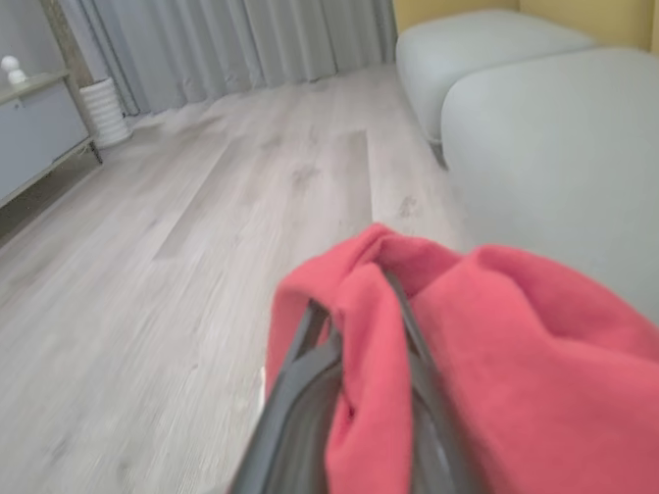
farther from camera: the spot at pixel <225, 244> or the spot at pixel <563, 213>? spot at pixel <225, 244>
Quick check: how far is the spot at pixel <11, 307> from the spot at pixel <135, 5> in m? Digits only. 2.51
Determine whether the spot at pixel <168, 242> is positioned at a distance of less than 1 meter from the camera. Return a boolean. False
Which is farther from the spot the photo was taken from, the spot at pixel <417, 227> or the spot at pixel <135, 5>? spot at pixel <135, 5>
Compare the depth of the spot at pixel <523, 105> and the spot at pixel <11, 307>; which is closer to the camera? spot at pixel <523, 105>
